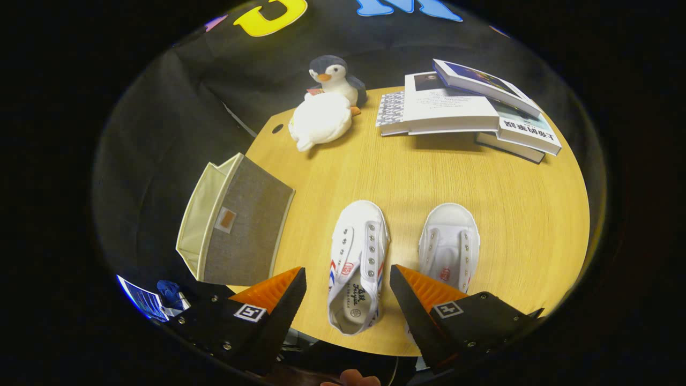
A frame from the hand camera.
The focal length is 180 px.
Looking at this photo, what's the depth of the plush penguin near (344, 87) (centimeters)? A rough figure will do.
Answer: It's roughly 37 centimeters from the lens.
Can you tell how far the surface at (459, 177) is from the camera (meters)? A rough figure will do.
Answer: 0.26 meters, roughly.
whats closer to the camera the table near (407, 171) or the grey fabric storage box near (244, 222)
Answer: The grey fabric storage box is nearer.
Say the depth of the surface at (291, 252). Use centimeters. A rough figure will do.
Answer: 32 centimeters from the camera.
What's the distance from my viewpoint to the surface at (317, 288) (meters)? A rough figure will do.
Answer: It's about 0.26 meters away.
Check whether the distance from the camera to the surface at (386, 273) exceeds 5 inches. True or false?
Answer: true
